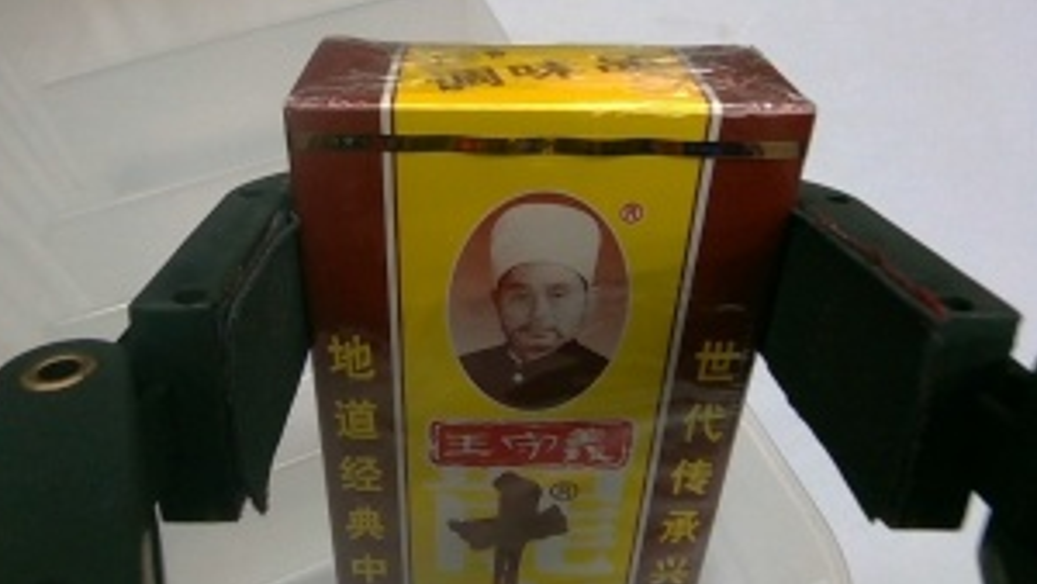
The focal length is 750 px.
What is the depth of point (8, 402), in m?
0.061
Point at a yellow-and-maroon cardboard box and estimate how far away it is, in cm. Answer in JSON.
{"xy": [544, 188], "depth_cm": 8.3}
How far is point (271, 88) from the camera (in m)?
0.233
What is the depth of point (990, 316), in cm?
6.5
